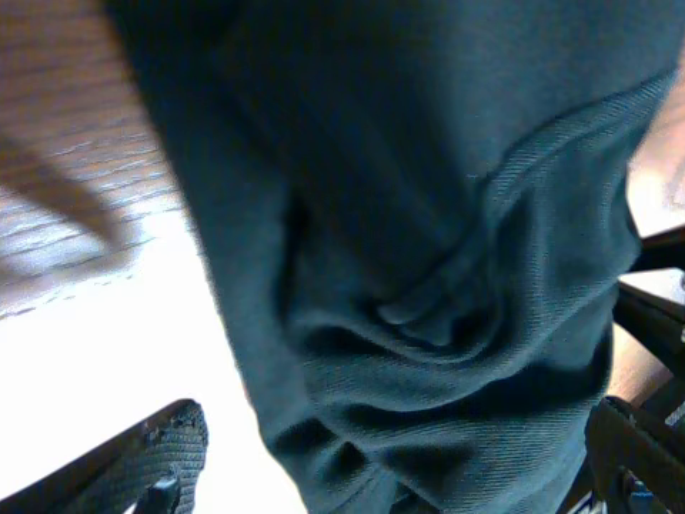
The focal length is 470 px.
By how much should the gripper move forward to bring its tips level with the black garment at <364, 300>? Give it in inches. roughly 1.4 in
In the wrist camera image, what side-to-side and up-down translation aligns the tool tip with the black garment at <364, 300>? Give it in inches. left by 0.3 in and up by 0.3 in
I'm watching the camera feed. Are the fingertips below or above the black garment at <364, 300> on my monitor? below
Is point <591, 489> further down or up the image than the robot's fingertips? down
